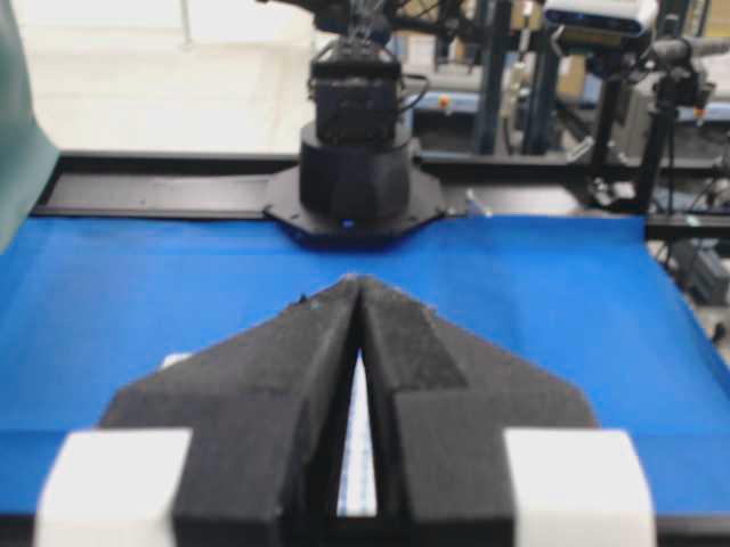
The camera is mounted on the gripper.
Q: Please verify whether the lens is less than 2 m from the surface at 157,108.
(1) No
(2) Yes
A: 1
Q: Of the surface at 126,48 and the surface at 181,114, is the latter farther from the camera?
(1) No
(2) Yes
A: 1
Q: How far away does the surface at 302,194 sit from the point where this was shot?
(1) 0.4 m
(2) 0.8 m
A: 2
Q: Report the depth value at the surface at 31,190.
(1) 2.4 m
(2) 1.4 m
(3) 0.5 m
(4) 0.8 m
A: 4
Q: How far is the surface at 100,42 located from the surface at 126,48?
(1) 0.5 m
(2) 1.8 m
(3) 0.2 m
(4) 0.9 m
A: 3
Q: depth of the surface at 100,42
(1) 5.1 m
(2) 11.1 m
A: 1
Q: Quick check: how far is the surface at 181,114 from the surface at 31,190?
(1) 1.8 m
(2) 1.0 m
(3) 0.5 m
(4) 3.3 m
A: 4
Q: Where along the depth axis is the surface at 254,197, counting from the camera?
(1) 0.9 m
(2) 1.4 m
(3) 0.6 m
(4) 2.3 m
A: 1
